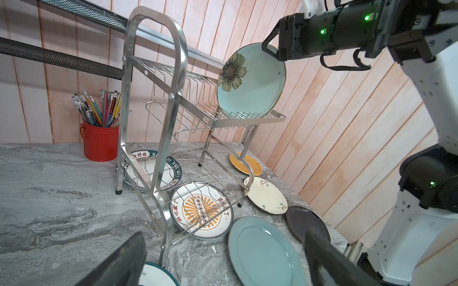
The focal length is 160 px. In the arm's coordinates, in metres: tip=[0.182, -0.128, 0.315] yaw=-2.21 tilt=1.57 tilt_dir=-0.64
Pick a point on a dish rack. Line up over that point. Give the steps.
Dish rack: at (126, 86)
Going straight down, the gripper lands: below the image
Offset right in the image ≈ -0.197 m
Offset up in the image ≈ 0.281 m
Image right, in the arm's axes = (cos(yaw), sin(yaw)) = (cos(-2.21), sin(-2.21)) = (-0.597, -0.803)
Image up, in the arm's axes = (-sin(yaw), cos(yaw)) = (0.803, -0.597)
Move = offset right * image right + offset up * image up = -0.197 * (-0.597, -0.803) + 0.281 * (0.803, -0.597) = (0.343, -0.010) m
Goal = tip + move = (0.182, -0.128) + (0.343, -0.010) = (0.525, -0.138) m
Length of the move = sqrt(0.343^2 + (-0.010)^2) = 0.343 m
Lined up to begin with (within 0.02 m)? 0.343 >= 0.02, so no
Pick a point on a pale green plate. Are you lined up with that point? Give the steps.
Pale green plate: at (255, 81)
Going straight down, the gripper lands: below the image
Offset right in the image ≈ 0.074 m
Offset up in the image ≈ 0.418 m
Image right, in the arm's axes = (cos(yaw), sin(yaw)) = (cos(-2.21), sin(-2.21)) = (-0.597, -0.803)
Image up, in the arm's axes = (-sin(yaw), cos(yaw)) = (0.803, -0.597)
Move = offset right * image right + offset up * image up = 0.074 * (-0.597, -0.803) + 0.418 * (0.803, -0.597) = (0.291, -0.309) m
Goal = tip + move = (0.182, -0.128) + (0.291, -0.309) = (0.473, -0.437) m
Length of the move = sqrt(0.291^2 + (-0.309)^2) = 0.424 m
Lined up (within 0.02 m)? 0.424 >= 0.02, so no
